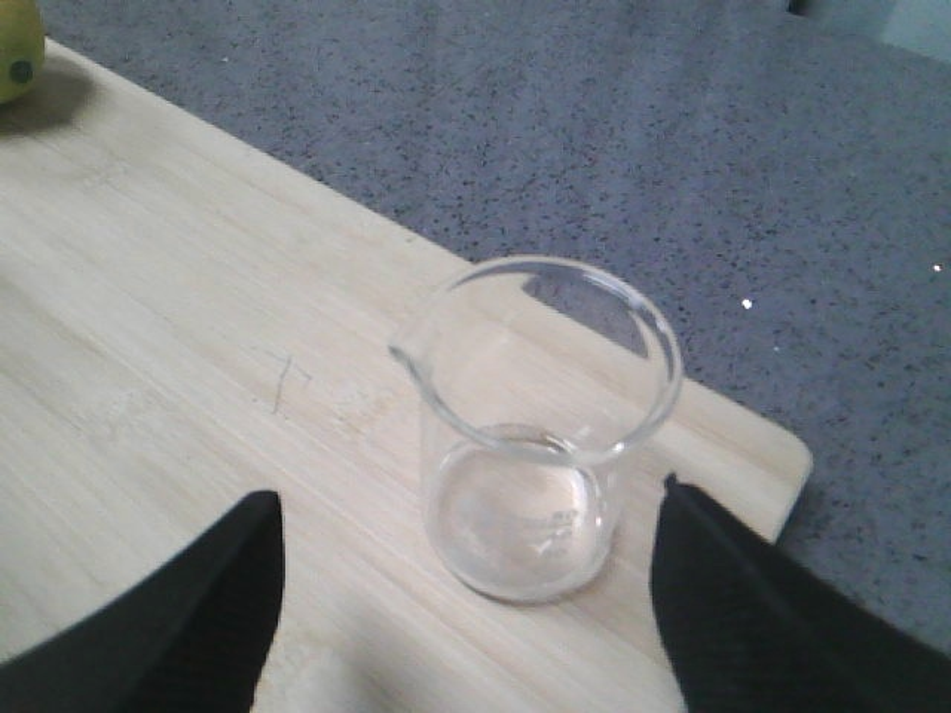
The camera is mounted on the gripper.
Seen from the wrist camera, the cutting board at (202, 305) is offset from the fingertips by 8.1 cm to the left.
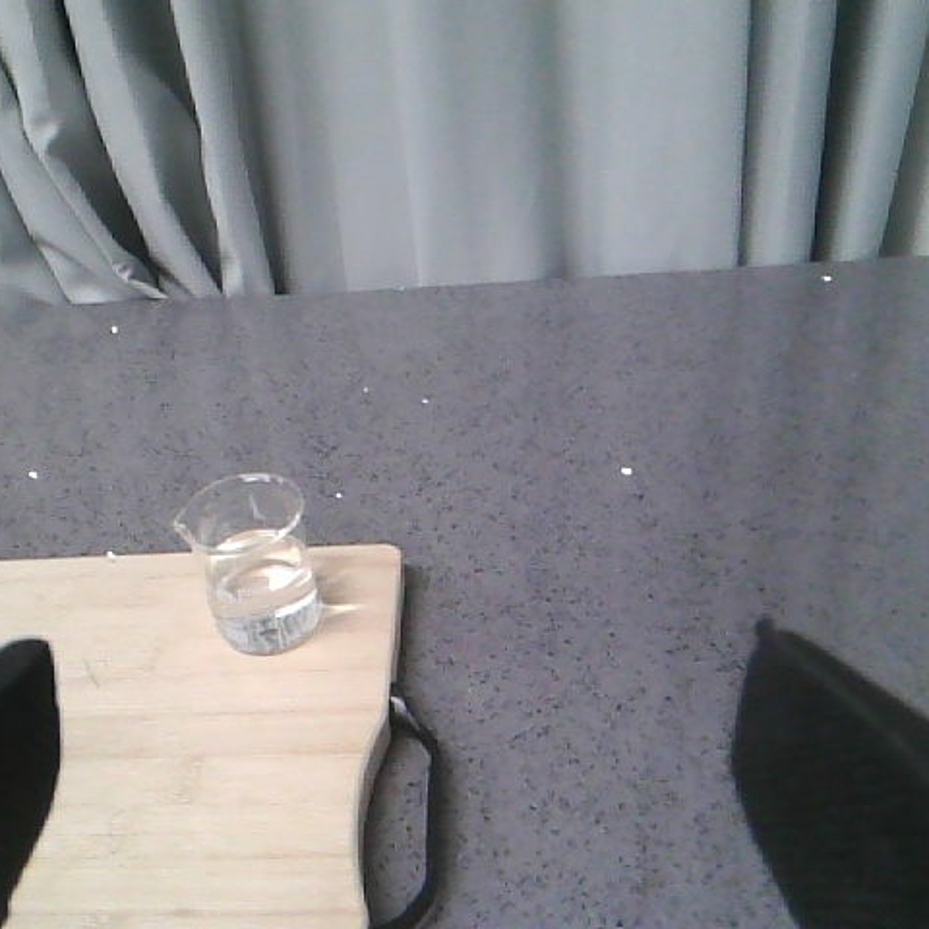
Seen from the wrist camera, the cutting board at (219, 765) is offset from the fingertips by 6.8 cm to the left.
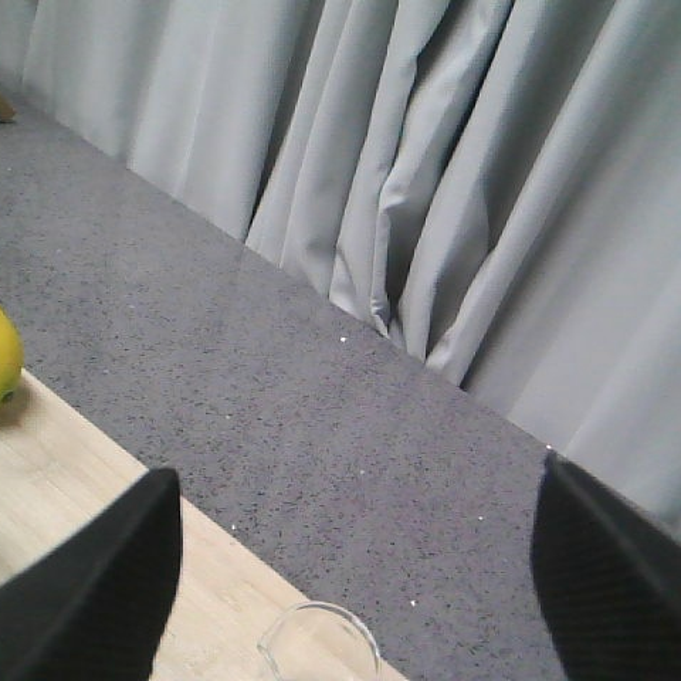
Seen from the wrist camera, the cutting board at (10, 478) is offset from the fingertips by 19.1 cm to the left.
